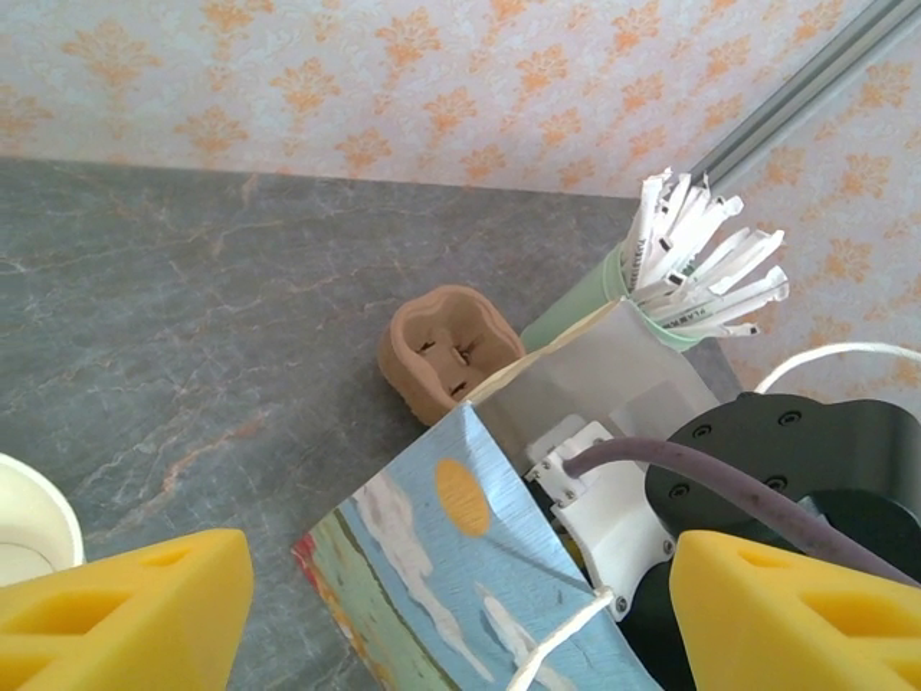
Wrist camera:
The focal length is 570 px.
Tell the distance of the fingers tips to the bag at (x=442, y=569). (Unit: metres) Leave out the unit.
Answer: 0.153
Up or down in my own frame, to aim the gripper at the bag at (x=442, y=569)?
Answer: down
